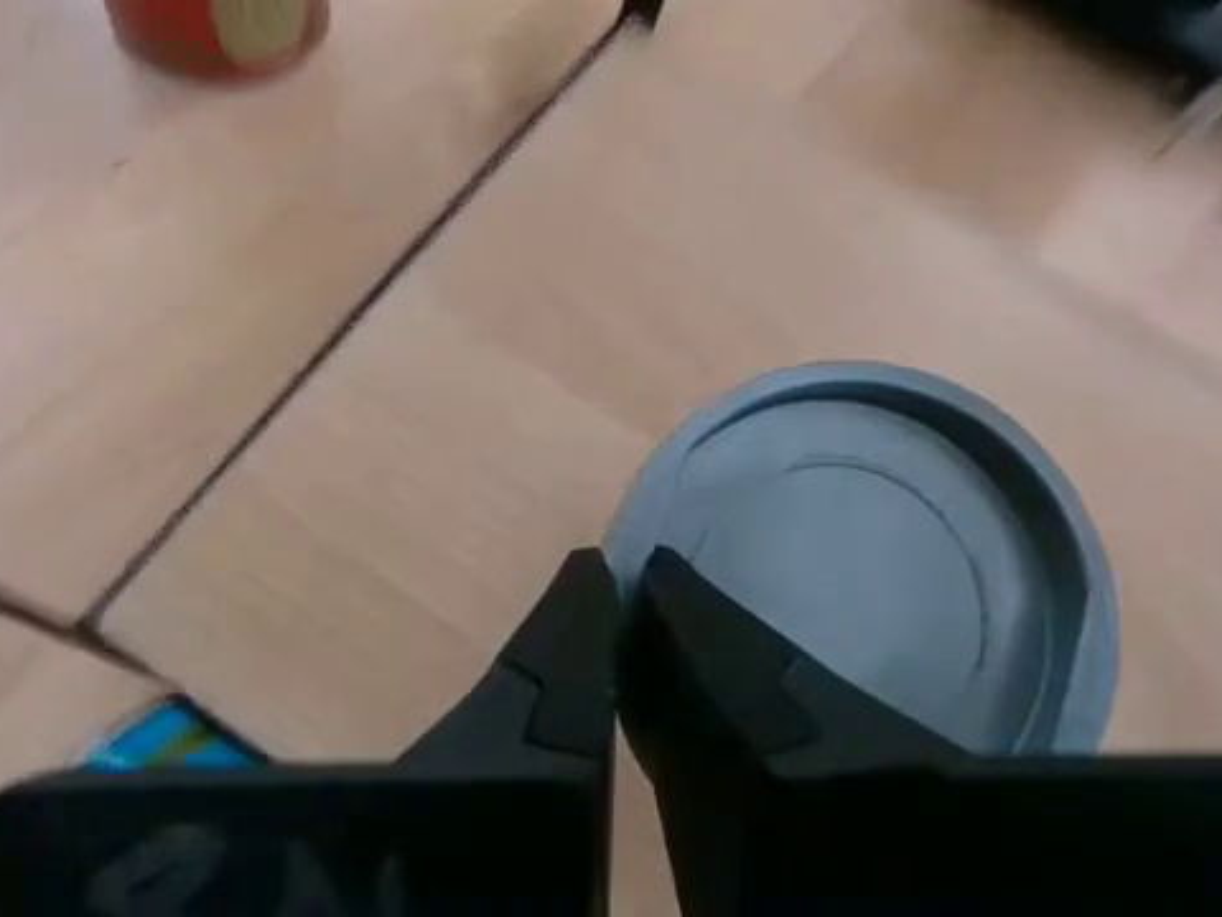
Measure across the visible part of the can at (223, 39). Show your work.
True span ≈ 5.9 cm
Edge pixels: (118, 39), (319, 39)
Span in the image = 319 − 118 = 201 px
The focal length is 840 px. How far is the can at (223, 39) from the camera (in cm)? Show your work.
Distance = focal length × true span ÷ span in the image = 840 × 5.9 ÷ 201 = 24.7 cm
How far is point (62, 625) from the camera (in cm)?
18.8
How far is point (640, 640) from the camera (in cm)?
9.0
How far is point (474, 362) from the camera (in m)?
0.178
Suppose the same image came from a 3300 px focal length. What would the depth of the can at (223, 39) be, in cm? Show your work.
Distance = focal length × true span ÷ span in the image = 3300 × 5.9 ÷ 201 = 96.9 cm
